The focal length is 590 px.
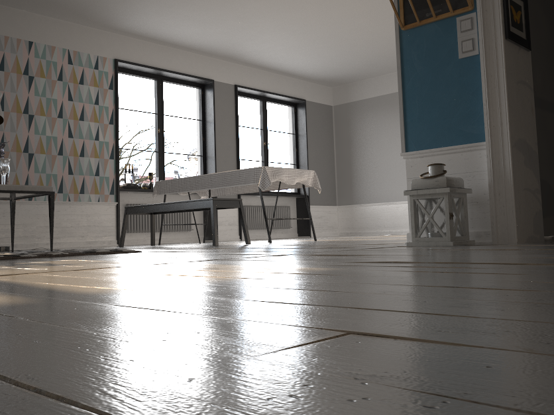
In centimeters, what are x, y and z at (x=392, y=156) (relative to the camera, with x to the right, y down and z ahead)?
(214, -94, 1085)

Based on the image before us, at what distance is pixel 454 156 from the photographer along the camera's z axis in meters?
3.59

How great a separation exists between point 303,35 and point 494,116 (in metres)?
5.63

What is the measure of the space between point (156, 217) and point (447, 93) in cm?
598

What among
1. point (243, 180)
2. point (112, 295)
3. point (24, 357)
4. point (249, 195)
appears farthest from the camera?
point (249, 195)

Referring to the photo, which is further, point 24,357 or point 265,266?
point 265,266

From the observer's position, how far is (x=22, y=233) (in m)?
7.10

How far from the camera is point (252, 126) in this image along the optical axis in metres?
53.8

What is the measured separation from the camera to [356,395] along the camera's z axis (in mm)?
381

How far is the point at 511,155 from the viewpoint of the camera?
333cm

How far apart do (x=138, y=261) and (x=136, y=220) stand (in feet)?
20.3

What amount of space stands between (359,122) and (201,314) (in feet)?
35.6

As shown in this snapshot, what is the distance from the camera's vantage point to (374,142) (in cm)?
1113

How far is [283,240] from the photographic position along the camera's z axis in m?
7.75

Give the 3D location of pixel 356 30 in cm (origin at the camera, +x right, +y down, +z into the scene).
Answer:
(115, -257, 846)

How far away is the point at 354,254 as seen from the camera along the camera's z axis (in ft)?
8.46

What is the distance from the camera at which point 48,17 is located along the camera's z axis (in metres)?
7.46

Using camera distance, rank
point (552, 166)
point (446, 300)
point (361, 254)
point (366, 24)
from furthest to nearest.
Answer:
point (366, 24)
point (552, 166)
point (361, 254)
point (446, 300)

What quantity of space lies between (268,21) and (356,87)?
3.85 meters

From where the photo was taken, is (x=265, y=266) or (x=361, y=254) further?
(x=361, y=254)

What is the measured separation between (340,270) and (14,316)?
91 centimetres

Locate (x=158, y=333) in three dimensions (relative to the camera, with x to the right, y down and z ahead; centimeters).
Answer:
(-13, 14, 66)

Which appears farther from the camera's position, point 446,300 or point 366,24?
point 366,24
